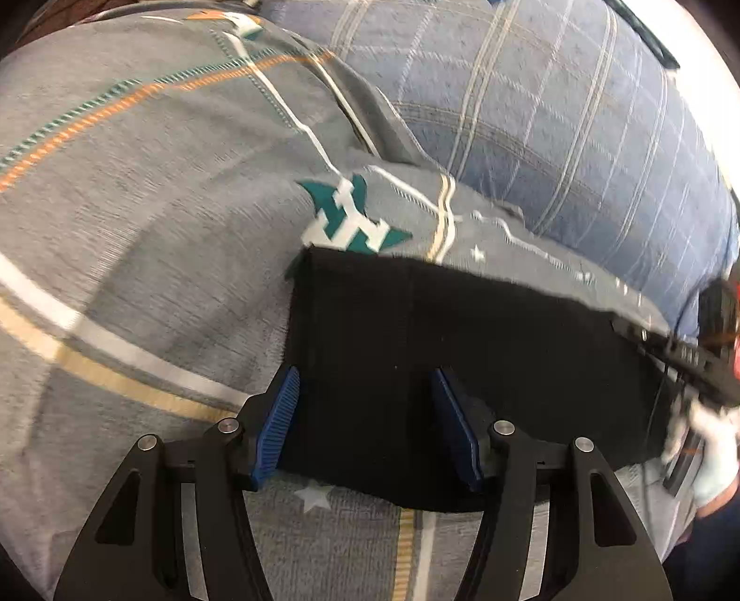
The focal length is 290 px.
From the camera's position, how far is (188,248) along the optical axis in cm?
8.7

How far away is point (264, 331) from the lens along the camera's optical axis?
12.2cm

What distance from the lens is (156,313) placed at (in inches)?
2.90

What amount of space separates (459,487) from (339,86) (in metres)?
0.34

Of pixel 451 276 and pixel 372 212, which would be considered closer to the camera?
pixel 451 276

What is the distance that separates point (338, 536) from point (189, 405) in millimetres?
80

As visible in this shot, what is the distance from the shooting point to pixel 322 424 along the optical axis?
0.11 meters

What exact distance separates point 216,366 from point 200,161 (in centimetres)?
8.8

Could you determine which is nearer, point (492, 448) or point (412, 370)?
point (492, 448)

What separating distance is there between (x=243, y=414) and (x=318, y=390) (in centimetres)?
3.9

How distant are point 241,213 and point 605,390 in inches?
9.69

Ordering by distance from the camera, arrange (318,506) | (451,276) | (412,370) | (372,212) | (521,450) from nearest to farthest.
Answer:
(521,450), (318,506), (412,370), (451,276), (372,212)

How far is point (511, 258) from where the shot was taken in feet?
0.82

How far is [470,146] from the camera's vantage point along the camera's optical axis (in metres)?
0.28

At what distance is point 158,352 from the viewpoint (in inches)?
2.85

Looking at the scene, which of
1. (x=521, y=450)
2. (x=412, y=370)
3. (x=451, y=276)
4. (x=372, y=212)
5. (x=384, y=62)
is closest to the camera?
(x=521, y=450)

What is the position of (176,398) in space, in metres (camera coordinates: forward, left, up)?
(0.076, 0.063, -0.032)

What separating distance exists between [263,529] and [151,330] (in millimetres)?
87

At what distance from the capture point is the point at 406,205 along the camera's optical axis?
0.754 ft

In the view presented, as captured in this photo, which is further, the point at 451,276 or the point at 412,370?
the point at 451,276

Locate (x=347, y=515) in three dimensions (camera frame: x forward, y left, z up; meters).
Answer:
(0.097, 0.009, -0.090)

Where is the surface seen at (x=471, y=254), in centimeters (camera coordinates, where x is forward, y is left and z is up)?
(22.7, -8.4, 3.8)

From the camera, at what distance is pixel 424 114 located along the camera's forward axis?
0.869ft
